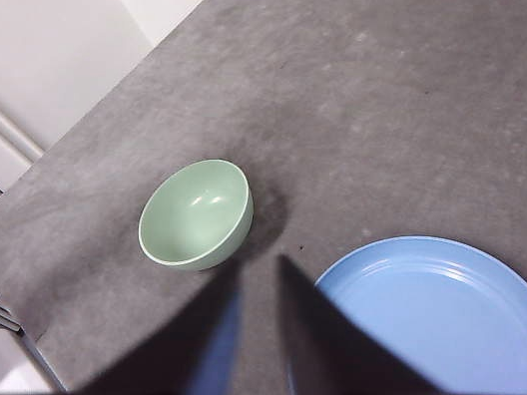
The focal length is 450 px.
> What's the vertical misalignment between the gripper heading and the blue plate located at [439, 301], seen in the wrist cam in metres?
down 0.174 m
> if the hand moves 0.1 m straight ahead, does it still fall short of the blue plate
yes
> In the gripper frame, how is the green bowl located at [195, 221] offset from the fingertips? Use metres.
left 0.076 m, down 0.193 m and forward 0.381 m
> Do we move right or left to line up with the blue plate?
right
